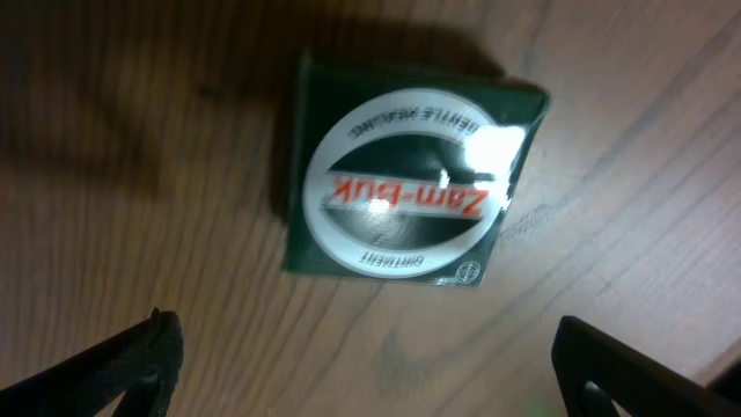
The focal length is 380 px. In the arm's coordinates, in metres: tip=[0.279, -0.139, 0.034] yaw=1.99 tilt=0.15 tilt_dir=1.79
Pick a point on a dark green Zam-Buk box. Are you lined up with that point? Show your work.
Dark green Zam-Buk box: pixel (415, 138)
Spot straight below the gripper: (349, 245)
Gap right in the picture ≈ 0.015 m
Gap up in the picture ≈ 0.047 m
Picture right, in the arm's axes = (cos(yaw), sin(yaw)) = (cos(1.99), sin(1.99)) = (-0.407, 0.913)
Picture up, in the arm's axes = (-sin(yaw), cos(yaw)) = (-0.913, -0.407)
Move = gap right × picture right + gap up × picture up = 0.015 × (-0.407, 0.913) + 0.047 × (-0.913, -0.407) = (-0.049, -0.005) m
New position = tip + move = (0.279, -0.139) + (-0.049, -0.005) = (0.230, -0.144) m
Distance to move = √((-0.049)² + (-0.005)²) = 0.049 m
Lined up (within 0.02 m)? 0.049 ≥ 0.02, so no
